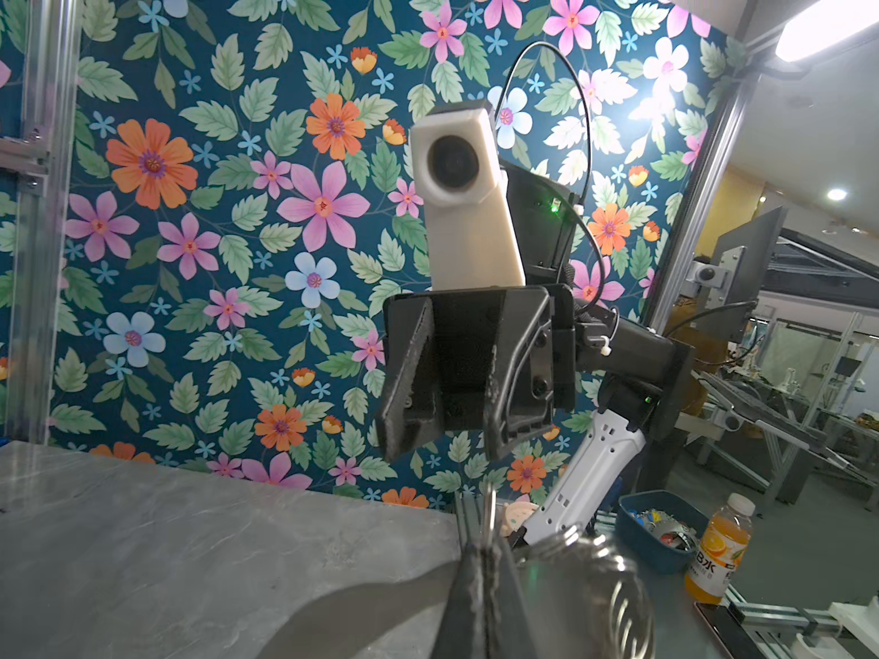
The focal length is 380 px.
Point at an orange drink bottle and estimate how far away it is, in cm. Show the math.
Position in the image: (721, 547)
Edge pixels: (696, 602), (745, 497)
Size in the image = sqrt((745 - 696)^2 + (602 - 497)^2) = 116 px
Real size: about 20.6 cm
Depth = focal length * real size / size in the image = 380 * 20.6 / 116 = 67.5 cm
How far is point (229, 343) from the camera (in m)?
0.659
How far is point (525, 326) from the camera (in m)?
0.161
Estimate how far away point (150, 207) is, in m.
0.591
